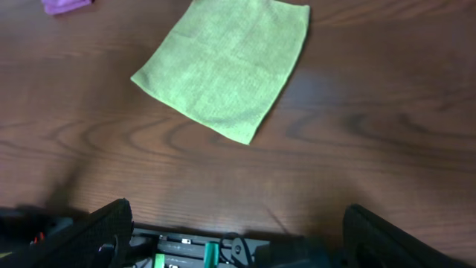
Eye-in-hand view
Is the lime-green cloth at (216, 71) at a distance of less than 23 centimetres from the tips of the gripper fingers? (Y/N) N
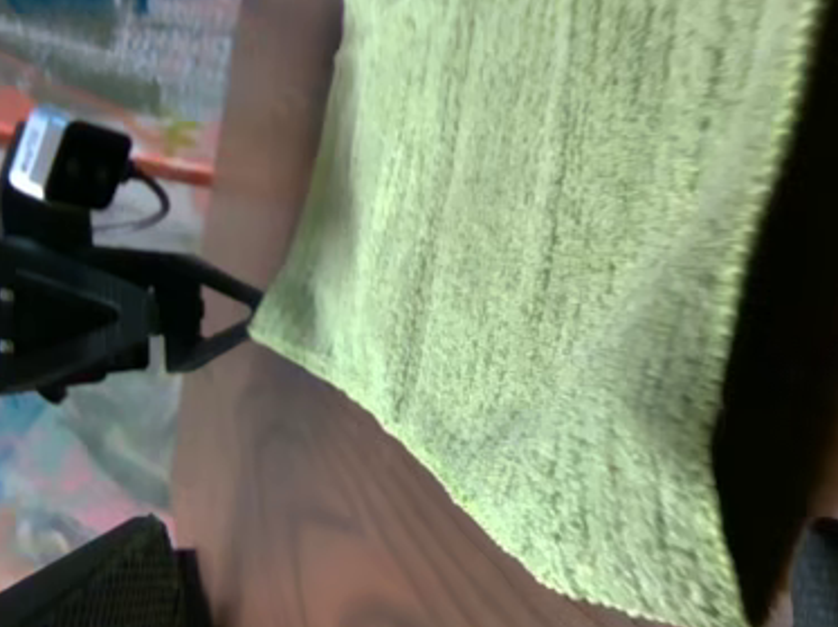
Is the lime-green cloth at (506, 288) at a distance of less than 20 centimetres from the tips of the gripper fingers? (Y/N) Y
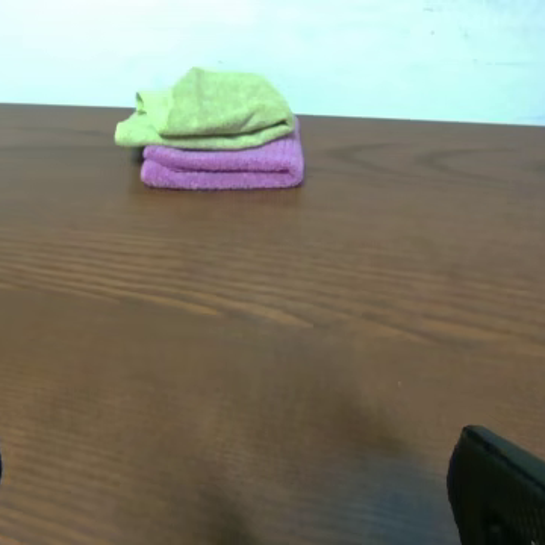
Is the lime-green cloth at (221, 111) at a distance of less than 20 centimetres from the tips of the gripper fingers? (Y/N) N
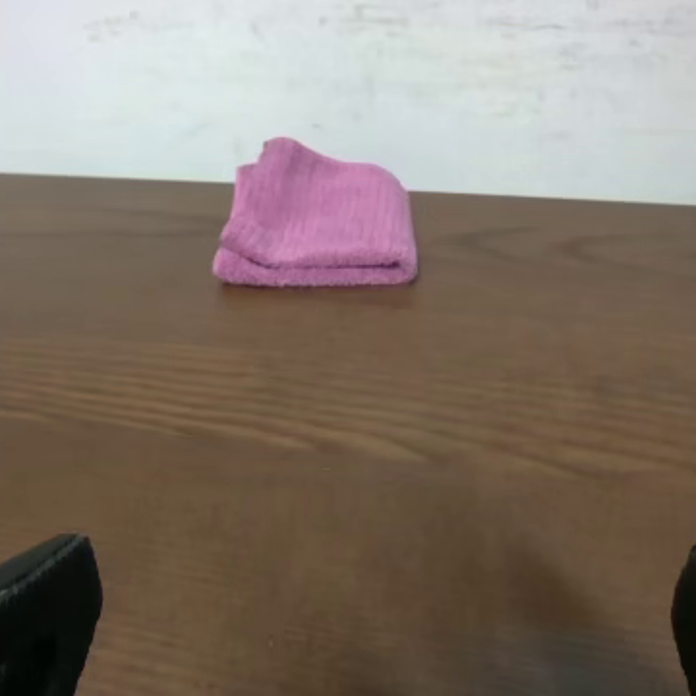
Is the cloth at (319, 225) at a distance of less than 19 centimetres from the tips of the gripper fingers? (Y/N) N
